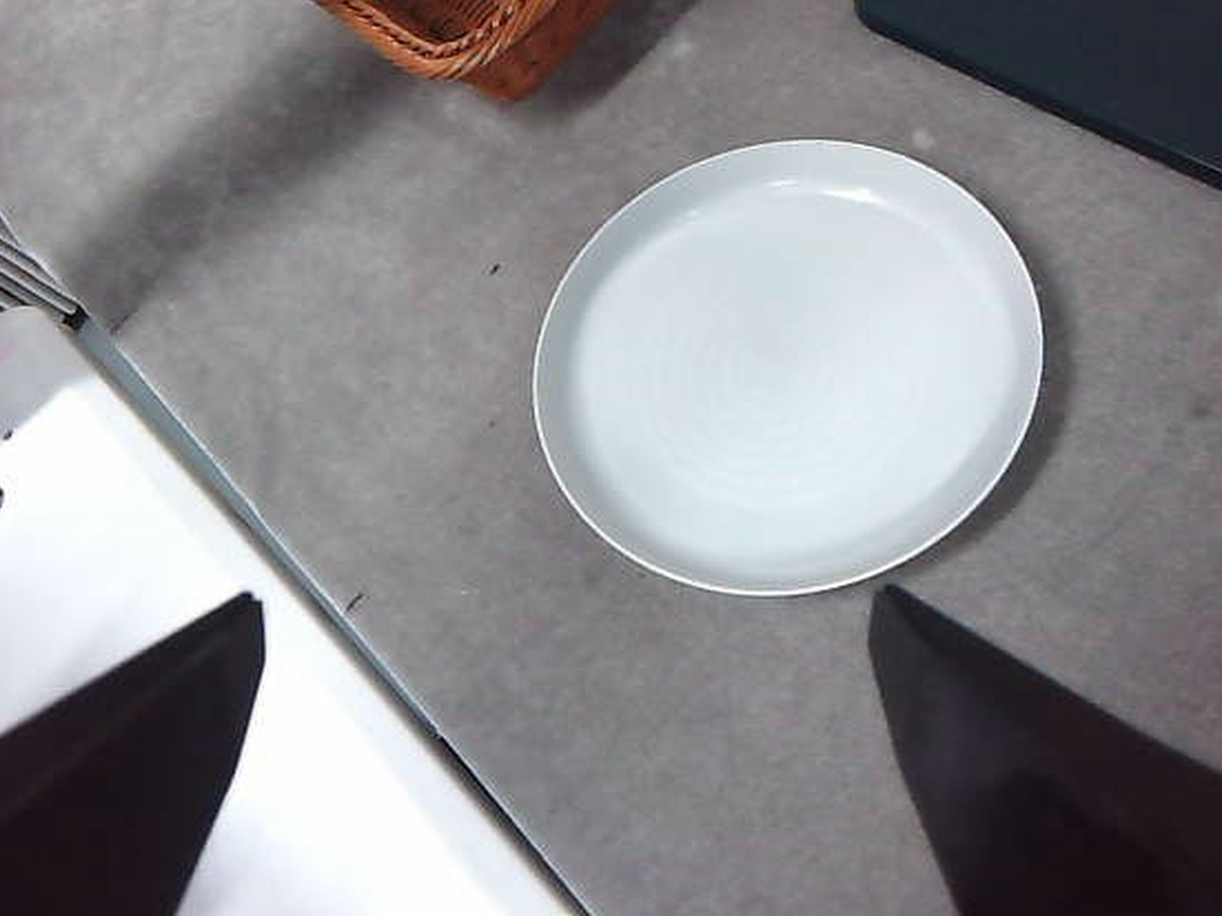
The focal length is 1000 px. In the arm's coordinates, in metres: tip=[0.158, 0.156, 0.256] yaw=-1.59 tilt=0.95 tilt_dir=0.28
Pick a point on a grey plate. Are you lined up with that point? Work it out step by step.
Grey plate: at (788, 360)
Where the gripper would land if it went straight down: (848, 826)
Offset right in the picture ≈ 0.000 m
Offset up in the picture ≈ 0.161 m
Picture right, in the arm's axes = (cos(yaw), sin(yaw)) = (cos(-1.59), sin(-1.59)) = (-0.019, -1.000)
Picture up, in the arm's axes = (-sin(yaw), cos(yaw)) = (1.000, -0.019)
Move = offset right · picture right + offset up · picture up = 0.000 · (-0.019, -1.000) + 0.161 · (1.000, -0.019) = (0.161, -0.003) m
New position = tip + move = (0.158, 0.156) + (0.161, -0.003) = (0.319, 0.153) m
Length of the move = √(0.161² + (-0.003)²) = 0.161 m
Lined up (within 0.02 m)? 0.161 ≥ 0.02, so no
